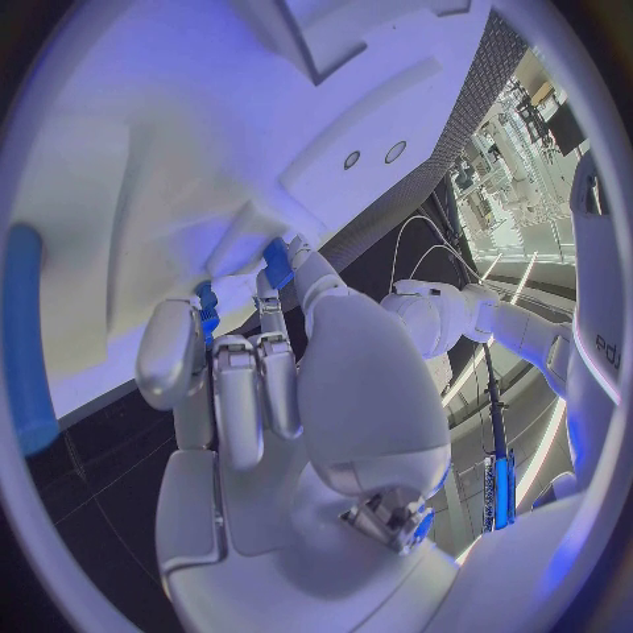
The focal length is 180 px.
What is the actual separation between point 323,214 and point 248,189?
0.270 feet

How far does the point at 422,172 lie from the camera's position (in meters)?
0.214

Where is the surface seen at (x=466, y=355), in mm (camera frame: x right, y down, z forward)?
(1173, 239, 1028)

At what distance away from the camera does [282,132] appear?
6.2cm

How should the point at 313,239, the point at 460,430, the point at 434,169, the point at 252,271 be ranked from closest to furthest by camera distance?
1. the point at 252,271
2. the point at 313,239
3. the point at 434,169
4. the point at 460,430

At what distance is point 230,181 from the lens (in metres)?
0.068

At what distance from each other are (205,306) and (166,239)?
62mm

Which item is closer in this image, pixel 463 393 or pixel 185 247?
pixel 185 247

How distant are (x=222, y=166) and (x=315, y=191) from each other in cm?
6.7

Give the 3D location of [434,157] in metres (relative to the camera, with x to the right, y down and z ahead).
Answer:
(0.183, -0.188, 0.185)

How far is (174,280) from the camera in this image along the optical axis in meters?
0.092

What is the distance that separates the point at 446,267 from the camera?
672mm

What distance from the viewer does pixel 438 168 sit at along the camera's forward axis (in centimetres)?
23.6

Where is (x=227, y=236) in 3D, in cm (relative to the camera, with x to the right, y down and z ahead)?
(-5.1, -3.9, 9.7)

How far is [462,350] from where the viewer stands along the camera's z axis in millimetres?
1022

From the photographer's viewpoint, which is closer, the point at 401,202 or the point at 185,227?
the point at 185,227

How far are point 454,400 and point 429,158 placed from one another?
362.8 centimetres

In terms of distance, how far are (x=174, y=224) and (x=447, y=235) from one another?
0.822 meters

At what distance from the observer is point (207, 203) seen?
0.225 feet

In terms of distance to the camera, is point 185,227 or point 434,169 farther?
point 434,169

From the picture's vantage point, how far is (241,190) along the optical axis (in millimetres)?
77

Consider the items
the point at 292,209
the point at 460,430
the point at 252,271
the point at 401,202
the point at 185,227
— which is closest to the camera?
the point at 185,227

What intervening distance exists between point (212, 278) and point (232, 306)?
0.091 metres
